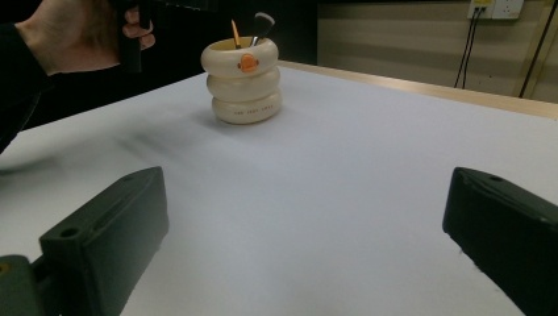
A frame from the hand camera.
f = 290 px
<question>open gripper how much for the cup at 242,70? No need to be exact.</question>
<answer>Approximately 10 centimeters.</answer>
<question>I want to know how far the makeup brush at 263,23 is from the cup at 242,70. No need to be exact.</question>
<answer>It comes to 9 centimeters.</answer>
